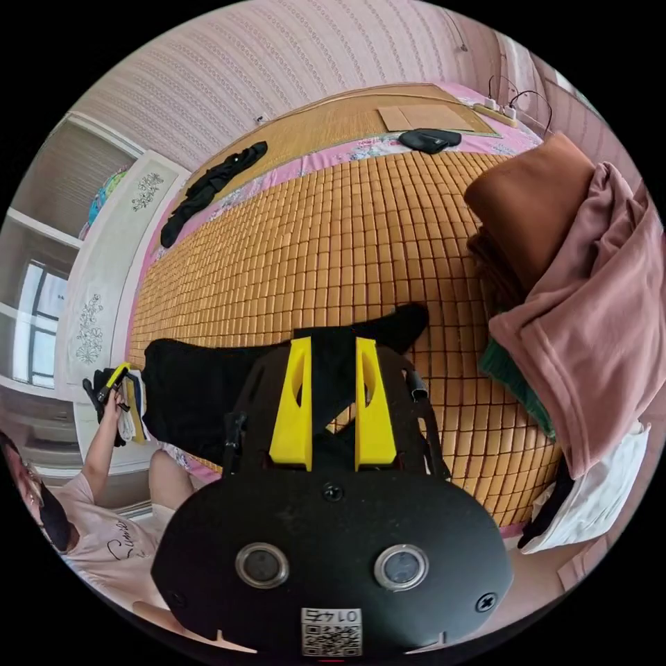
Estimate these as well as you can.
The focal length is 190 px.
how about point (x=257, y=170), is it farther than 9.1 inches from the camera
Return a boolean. true
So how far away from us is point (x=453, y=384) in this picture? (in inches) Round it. around 9 inches
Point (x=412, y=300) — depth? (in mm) around 270 millimeters
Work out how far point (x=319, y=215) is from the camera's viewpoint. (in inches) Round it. around 14 inches
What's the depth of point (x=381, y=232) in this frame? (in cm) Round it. around 31 centimeters
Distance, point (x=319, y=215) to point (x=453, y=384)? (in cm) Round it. around 40 centimeters
